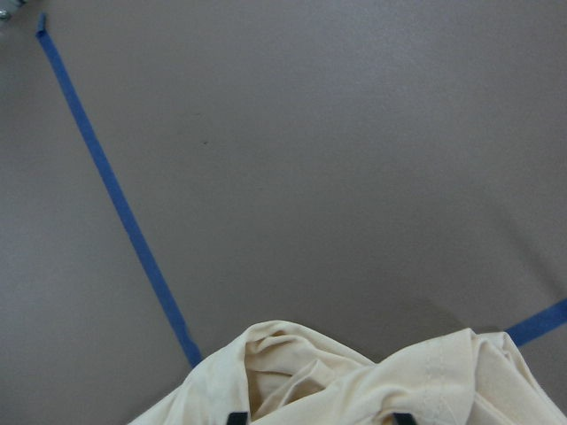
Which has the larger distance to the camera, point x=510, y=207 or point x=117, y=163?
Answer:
point x=117, y=163
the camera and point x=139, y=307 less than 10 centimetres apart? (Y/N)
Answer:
N
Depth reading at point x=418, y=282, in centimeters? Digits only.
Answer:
21.9
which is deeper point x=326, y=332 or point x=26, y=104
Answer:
point x=26, y=104
